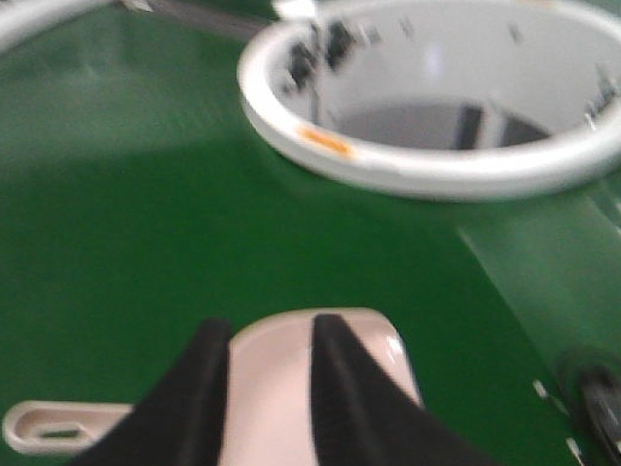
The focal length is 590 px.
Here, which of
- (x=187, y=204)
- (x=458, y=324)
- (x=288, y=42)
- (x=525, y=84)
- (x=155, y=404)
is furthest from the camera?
(x=525, y=84)

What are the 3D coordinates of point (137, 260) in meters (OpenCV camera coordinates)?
(-0.184, 0.029, 0.621)

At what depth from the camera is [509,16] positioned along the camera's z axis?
1.095 meters

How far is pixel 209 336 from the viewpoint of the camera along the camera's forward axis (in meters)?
0.102

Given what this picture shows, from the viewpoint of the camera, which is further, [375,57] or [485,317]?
[375,57]

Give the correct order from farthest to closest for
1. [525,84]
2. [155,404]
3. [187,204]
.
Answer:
[525,84] → [187,204] → [155,404]

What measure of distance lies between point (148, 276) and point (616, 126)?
1.888ft

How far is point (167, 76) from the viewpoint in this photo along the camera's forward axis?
0.960 m

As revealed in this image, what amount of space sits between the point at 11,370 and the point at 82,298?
9.3 centimetres

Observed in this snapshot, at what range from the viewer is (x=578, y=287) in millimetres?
587

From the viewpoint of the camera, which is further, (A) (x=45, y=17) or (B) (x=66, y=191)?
(A) (x=45, y=17)

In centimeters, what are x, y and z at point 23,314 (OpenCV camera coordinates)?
(-27.7, 7.8, 56.2)

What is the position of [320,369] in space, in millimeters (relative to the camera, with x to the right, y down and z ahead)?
(2, 30, 131)

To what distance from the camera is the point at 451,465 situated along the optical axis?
72 millimetres

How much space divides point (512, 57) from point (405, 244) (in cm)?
65.6

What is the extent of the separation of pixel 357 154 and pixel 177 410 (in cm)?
63.6

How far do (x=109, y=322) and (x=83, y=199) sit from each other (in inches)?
8.13

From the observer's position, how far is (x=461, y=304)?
0.572 m

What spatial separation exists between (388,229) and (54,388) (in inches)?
14.38

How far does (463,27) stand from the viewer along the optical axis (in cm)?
113.7

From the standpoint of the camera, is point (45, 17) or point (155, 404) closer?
point (155, 404)

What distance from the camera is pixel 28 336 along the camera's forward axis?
0.542 m

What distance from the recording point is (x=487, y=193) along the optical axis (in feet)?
2.258
